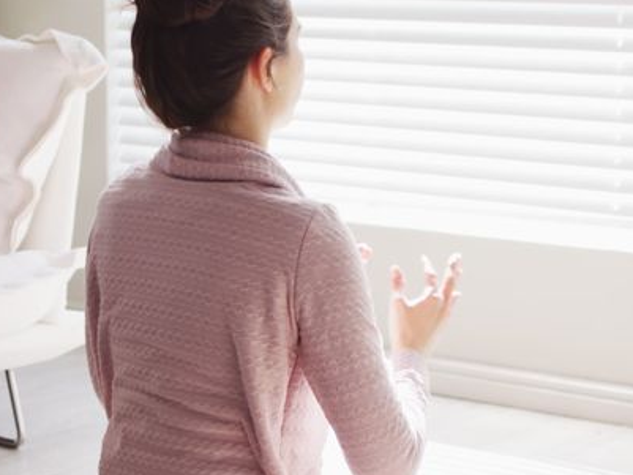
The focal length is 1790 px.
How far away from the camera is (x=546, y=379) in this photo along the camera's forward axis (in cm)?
383

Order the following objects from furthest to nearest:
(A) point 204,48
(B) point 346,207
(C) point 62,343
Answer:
(B) point 346,207 → (C) point 62,343 → (A) point 204,48

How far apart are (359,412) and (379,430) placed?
0.04 meters

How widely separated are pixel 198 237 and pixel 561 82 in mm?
1806

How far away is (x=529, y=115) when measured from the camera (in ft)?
12.5

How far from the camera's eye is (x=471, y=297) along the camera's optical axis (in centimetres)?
396

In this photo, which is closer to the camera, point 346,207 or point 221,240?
point 221,240

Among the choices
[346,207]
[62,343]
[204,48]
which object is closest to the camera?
[204,48]

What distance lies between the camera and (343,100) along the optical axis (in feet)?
13.6

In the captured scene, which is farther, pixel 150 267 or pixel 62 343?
pixel 62 343

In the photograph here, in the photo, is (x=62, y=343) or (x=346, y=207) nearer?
(x=62, y=343)

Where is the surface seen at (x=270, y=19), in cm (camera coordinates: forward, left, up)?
(206, 5, 25)

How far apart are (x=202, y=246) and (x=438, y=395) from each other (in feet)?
6.41

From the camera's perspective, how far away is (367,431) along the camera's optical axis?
2091mm

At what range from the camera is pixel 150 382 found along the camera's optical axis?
2.16 meters

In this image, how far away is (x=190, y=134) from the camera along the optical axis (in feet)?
7.05

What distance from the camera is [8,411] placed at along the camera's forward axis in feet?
12.3

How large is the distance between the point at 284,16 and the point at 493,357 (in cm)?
197

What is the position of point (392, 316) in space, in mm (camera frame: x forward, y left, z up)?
(2253, -95, -99)

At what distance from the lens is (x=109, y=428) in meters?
2.23

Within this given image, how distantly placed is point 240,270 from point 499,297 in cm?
190

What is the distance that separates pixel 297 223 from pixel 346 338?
14 centimetres

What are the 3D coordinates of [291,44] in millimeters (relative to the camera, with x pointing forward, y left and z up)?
(2116, 30, 226)
